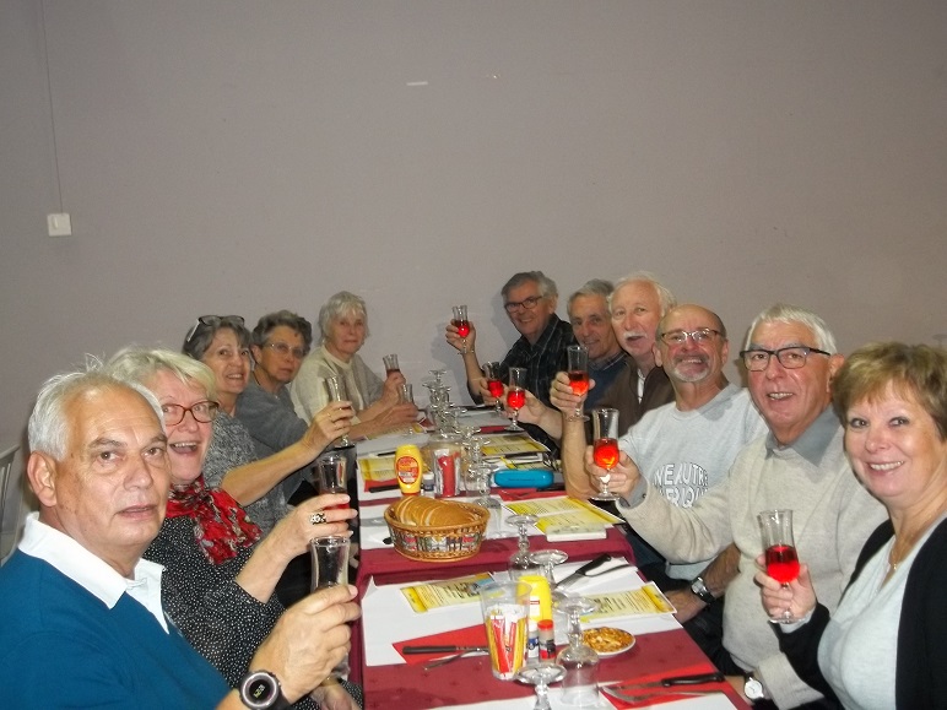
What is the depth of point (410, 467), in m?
2.987
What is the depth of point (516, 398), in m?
2.713
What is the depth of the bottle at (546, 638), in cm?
189.0
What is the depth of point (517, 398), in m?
2.713
